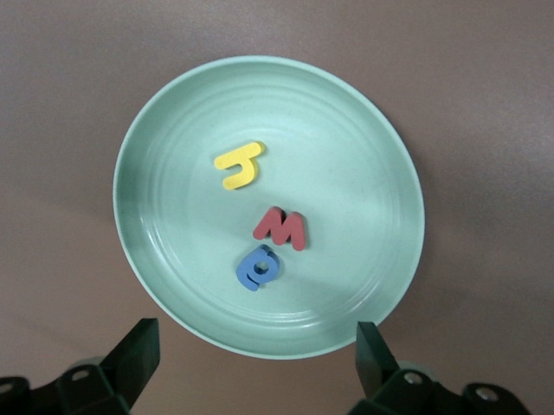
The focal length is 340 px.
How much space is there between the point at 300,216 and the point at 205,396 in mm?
202

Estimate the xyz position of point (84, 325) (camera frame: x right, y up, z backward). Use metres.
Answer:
(-0.181, -0.106, -0.308)

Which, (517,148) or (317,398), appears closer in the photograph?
(517,148)

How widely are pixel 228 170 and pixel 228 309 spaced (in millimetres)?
108

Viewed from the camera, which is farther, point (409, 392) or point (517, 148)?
point (517, 148)

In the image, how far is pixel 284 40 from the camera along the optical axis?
0.201m

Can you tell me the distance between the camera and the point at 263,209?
0.231 m

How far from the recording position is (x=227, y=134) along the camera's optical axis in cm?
22.0

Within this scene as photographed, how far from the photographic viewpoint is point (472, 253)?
0.707ft

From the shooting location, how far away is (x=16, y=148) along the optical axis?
26.4cm

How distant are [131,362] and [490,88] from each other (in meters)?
0.222

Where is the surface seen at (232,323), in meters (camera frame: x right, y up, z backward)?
(-0.036, -0.086, -0.254)

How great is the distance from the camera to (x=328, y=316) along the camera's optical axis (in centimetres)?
23.7

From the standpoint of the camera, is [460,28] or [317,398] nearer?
[460,28]

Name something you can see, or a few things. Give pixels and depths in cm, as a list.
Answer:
- green plate (138, 138): 21.3 cm

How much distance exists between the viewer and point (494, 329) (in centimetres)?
22.8

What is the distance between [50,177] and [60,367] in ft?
0.650

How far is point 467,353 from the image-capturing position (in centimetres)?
23.7
